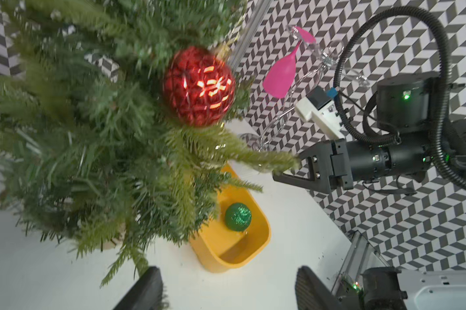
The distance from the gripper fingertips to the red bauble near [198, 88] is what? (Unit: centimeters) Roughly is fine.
10 centimeters
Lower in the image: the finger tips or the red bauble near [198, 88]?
the finger tips
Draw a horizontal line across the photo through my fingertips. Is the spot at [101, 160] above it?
yes
